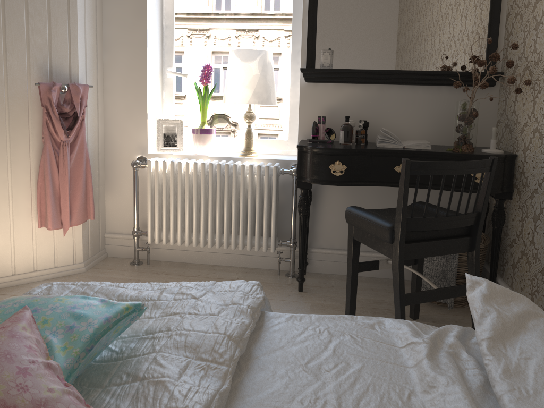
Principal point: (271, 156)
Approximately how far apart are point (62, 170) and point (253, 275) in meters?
1.26

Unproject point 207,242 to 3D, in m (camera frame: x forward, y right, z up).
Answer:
(2.86, -0.39, -0.52)

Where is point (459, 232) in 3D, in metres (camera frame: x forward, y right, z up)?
(1.95, 0.78, -0.32)

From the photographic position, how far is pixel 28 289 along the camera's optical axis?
8.30 ft

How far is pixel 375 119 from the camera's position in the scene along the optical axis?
275 centimetres

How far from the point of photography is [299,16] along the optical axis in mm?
2976

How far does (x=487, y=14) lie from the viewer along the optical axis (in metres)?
2.60

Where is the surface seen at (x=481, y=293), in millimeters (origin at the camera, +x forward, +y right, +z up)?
(1143, 510, -333)

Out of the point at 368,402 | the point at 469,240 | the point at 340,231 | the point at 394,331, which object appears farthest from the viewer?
the point at 340,231

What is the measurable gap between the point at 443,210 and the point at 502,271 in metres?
0.69

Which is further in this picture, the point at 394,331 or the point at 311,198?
the point at 311,198

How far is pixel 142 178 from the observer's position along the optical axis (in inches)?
118

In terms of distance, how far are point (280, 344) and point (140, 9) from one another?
7.71 ft

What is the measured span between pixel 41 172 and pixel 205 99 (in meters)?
1.03

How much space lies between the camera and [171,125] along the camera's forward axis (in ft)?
9.86

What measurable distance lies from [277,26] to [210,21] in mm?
444

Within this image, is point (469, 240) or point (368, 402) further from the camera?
point (469, 240)

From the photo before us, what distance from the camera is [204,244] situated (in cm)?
283

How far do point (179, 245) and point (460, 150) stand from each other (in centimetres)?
169

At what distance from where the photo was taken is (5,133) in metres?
2.48

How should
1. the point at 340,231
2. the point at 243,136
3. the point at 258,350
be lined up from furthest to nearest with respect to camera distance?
the point at 243,136 → the point at 340,231 → the point at 258,350

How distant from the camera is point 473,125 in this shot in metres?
2.43

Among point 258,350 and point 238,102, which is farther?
point 238,102
